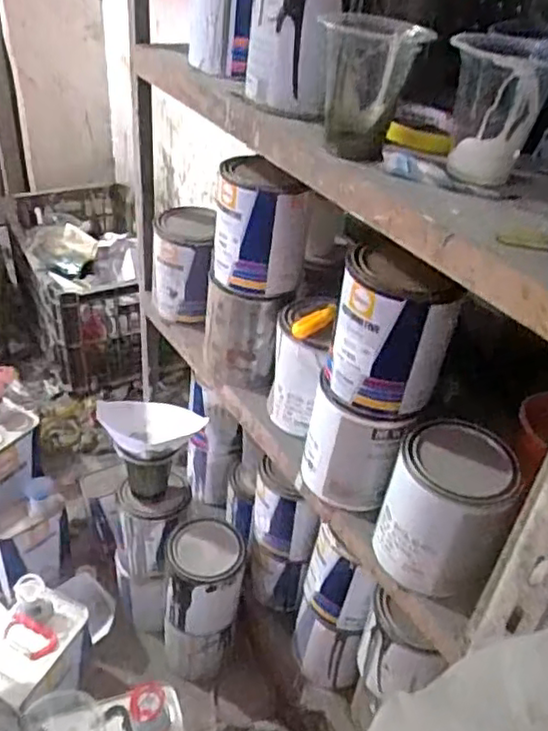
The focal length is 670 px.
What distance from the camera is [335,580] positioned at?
0.80 meters

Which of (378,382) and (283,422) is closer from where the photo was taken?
(378,382)

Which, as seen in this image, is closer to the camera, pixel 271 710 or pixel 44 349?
pixel 271 710

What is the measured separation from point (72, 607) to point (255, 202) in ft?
2.11

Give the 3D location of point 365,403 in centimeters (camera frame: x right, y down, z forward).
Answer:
(8.6, 3.6, 63.6)

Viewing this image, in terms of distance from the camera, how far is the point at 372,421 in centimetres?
64.7

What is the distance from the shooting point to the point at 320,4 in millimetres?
615

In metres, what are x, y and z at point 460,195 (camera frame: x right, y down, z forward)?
(0.145, -0.132, 0.529)

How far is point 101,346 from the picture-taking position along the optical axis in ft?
4.95

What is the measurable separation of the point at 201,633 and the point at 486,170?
740 millimetres

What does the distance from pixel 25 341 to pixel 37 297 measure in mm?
281

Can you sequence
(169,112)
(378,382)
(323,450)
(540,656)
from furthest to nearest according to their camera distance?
(169,112) → (323,450) → (378,382) → (540,656)

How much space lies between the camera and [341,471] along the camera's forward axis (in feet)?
2.26

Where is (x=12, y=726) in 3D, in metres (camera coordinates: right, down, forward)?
(-0.152, 0.211, 0.385)

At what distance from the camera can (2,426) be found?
1.09 m

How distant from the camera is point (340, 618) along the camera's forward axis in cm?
82.2

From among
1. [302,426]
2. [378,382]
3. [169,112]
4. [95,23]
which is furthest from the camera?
[95,23]

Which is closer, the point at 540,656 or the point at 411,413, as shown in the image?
the point at 540,656

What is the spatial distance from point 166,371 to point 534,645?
135.0cm

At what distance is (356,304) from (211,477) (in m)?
0.62

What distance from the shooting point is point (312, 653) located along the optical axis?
2.917 ft

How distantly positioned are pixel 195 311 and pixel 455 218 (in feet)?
1.74

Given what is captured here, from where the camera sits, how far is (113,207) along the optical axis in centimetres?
182.6
